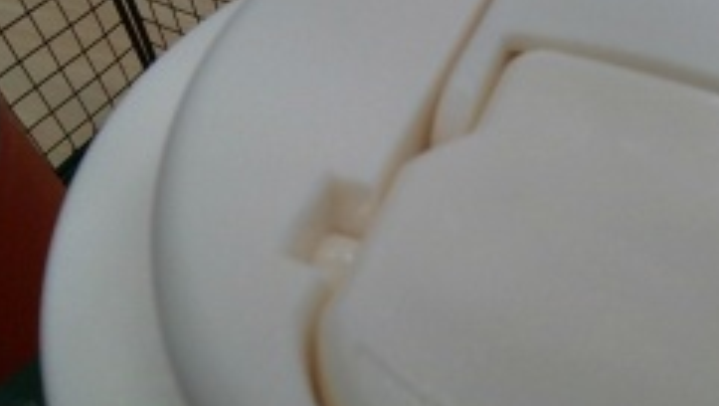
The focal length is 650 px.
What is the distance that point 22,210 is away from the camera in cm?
11.0

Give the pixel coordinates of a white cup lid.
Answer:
(550, 285)

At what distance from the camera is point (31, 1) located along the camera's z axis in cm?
40.4

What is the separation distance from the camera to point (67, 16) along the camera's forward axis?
0.390 meters

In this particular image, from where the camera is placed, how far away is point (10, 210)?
10.6cm

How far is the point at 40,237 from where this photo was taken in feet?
0.375
